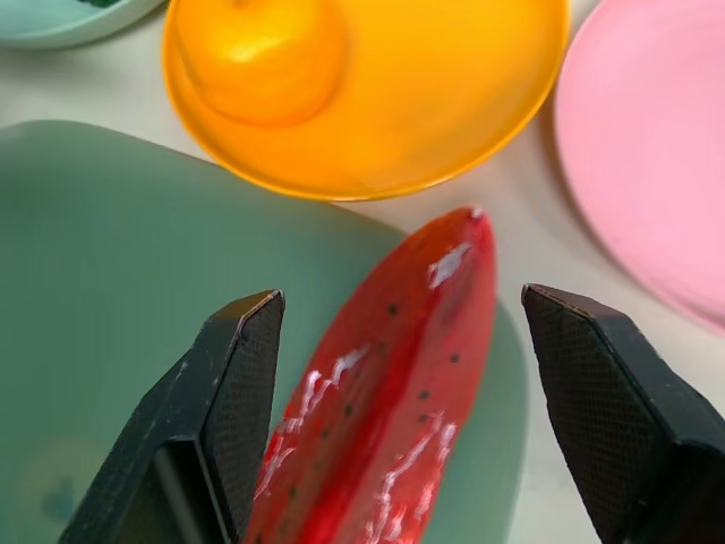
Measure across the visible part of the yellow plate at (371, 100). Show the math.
Physical size: about 16.8 cm
Edges: (171, 100), (543, 100)
Size in pixels = 543 - 171 = 372 px
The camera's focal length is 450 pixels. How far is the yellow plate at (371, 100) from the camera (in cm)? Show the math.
Depth = focal length * physical size / size in pixels = 450 * 16.8 / 372 = 20.3 cm
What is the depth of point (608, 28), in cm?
21.8
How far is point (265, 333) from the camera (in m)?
0.088
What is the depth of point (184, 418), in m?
0.061
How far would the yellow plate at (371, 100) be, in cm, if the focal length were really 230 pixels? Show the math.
Depth = focal length * physical size / size in pixels = 230 * 16.8 / 372 = 10.4 cm
